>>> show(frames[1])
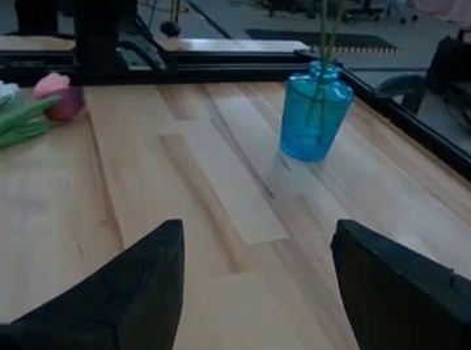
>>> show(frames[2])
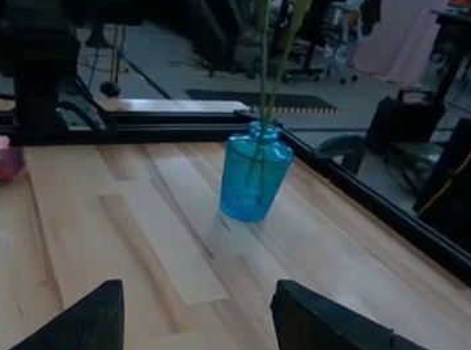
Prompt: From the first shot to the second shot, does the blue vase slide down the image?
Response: Yes.

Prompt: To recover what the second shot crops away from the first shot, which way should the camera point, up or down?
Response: Down.

